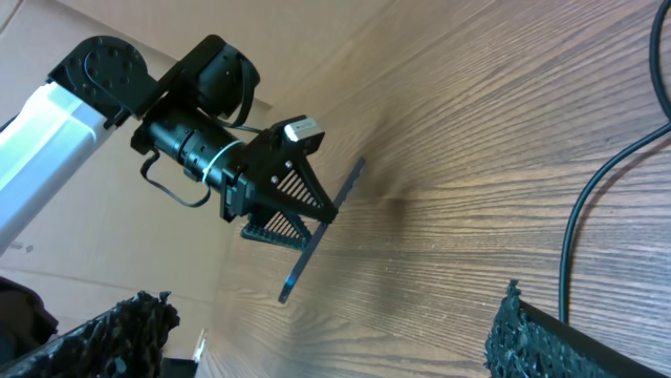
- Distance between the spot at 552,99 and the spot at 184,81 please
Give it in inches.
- Looks like 13.1 in.
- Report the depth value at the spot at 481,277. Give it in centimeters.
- The camera is 29.5 cm from the spot at 481,277.
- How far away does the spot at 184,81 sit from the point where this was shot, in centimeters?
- I'd say 32.0 cm.
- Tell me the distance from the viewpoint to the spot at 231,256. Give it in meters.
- 0.946 m from the camera.
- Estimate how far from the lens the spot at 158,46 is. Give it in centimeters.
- 89.3 cm from the camera.
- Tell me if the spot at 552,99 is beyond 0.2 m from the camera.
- Yes.
